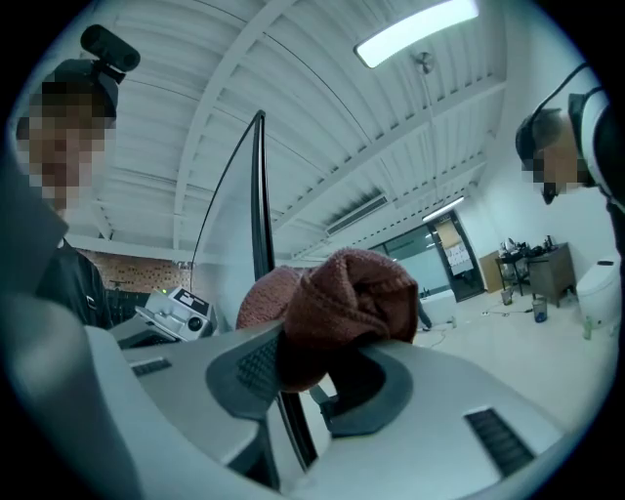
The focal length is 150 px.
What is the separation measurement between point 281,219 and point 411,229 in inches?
144.51

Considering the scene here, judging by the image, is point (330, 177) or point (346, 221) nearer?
point (330, 177)

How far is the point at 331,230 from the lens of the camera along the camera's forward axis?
295.3cm

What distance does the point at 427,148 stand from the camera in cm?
159.2

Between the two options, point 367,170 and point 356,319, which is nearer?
point 356,319

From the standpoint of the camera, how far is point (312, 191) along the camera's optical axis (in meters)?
2.10

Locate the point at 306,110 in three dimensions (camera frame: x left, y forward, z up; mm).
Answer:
(47, 1059, 1243)

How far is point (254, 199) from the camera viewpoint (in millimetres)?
155

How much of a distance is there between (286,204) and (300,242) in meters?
1.59

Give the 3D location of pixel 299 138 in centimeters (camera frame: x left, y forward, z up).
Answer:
(12.3, 131.8, 112.8)

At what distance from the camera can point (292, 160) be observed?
1.57 metres

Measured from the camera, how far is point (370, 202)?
2366 mm

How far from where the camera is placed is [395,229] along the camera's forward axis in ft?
13.43

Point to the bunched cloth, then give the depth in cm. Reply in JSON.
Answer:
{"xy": [342, 292], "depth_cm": 6.8}

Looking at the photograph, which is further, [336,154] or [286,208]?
[286,208]

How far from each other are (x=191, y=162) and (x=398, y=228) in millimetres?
4809

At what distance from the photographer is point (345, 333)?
0.221 ft

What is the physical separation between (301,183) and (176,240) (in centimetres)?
247.9
